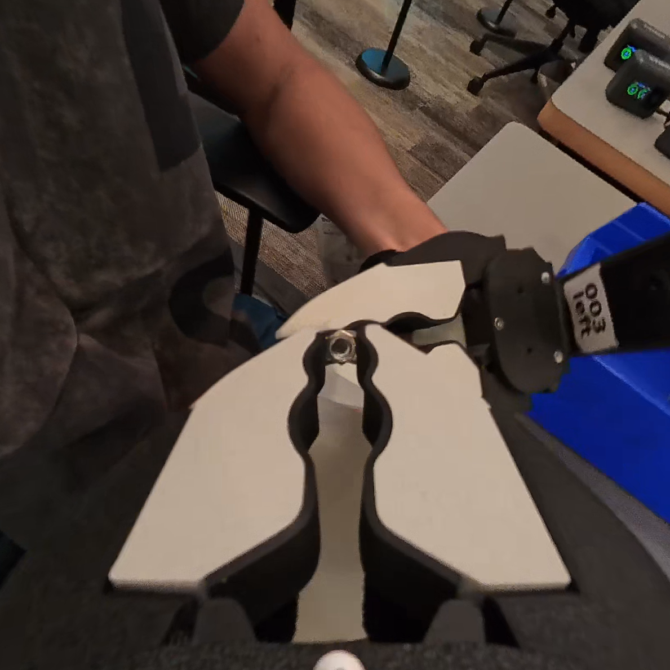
Guess how far the white label at <590, 318> is from the lens. No need to be exact.
Answer:
I'd estimate 218 mm.
Guess how far the point at <486, 255> is from the lens. No need to be exact.
Answer:
I'd estimate 224 mm.
Guess how far the point at <275, 625> is from the lens. No need to be exact.
Answer:
I'd estimate 255 mm.
Guess how far the point at <149, 349> is from the lens. No need to be exact.
Answer:
I'd estimate 356 mm.
Guess how far the point at <578, 591> is from the lens. No need to be exact.
Answer:
I'd estimate 59 mm.
Guess how far the point at <254, 470> is from the lens. No need to be exact.
Answer:
I'd estimate 79 mm.
How far away from the viewer does the point at <192, 490> sit? No need to be exact.
Answer:
Roughly 75 mm.
how far away is the point at <56, 313> from the camera in this shot
No need to be exact.
Answer:
I'd estimate 270 mm.
